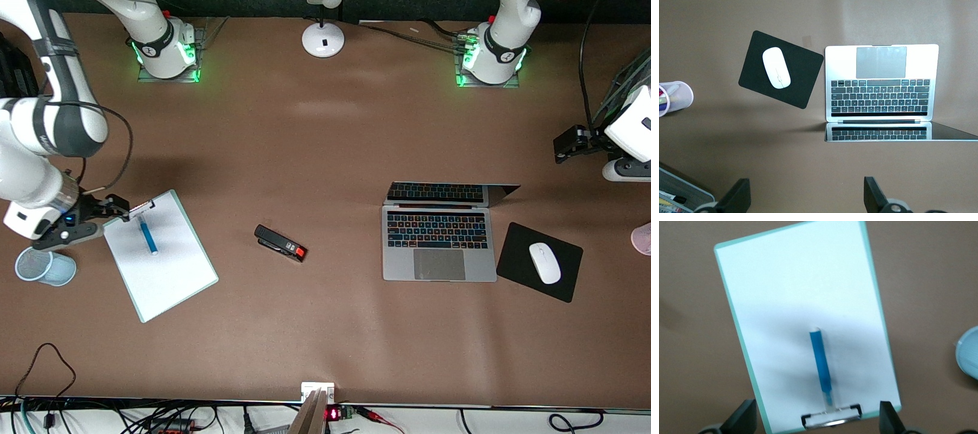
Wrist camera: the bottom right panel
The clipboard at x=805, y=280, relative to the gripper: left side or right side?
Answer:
left
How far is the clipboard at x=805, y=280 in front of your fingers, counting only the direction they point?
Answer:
approx. 6.3 inches
